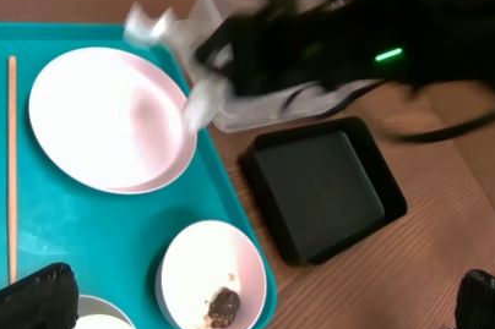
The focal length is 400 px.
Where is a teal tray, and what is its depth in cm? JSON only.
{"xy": [99, 230], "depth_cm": 40.1}
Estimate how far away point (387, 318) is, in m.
0.583
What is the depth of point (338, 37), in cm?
27.3
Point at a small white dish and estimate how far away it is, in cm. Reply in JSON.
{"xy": [108, 102], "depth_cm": 46.5}
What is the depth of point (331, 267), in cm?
56.4
